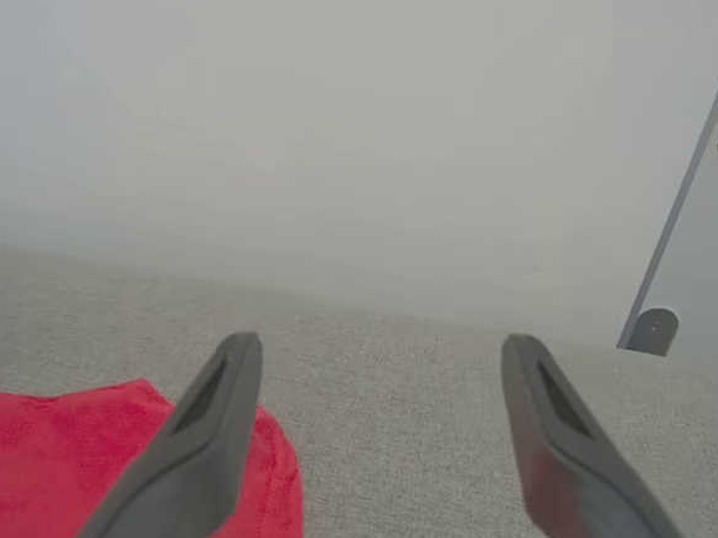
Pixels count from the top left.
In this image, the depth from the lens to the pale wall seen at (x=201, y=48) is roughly 52.2cm.
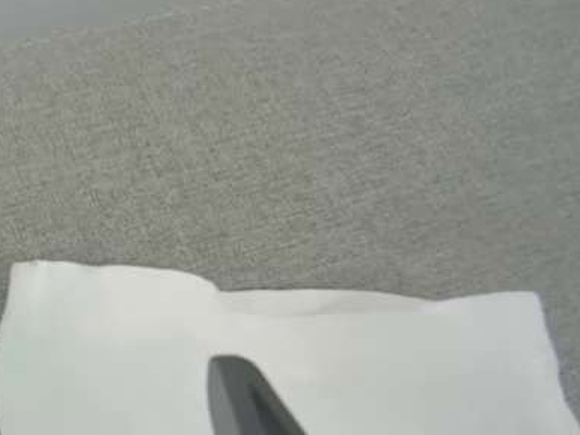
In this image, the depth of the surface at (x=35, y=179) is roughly 21.5cm.
